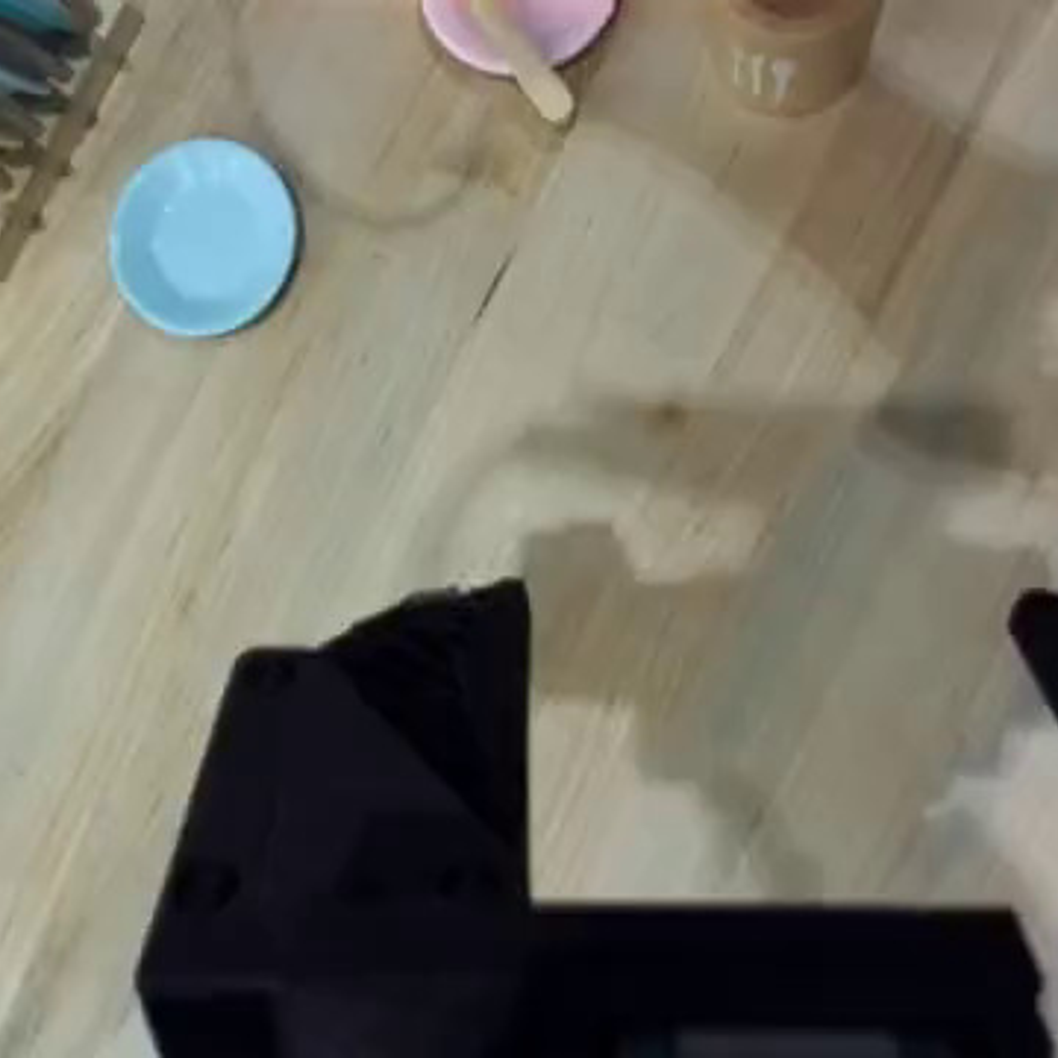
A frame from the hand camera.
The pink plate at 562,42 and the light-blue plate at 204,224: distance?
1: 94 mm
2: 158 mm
2: 158 mm
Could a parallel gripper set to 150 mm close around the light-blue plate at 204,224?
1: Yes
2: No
1: Yes
